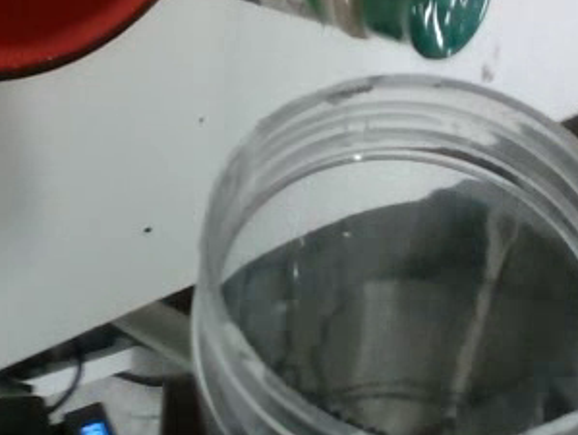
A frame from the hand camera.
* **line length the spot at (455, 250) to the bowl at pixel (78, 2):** 148 mm
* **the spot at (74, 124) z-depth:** 383 mm
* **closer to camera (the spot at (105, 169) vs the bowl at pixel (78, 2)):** the bowl at pixel (78, 2)
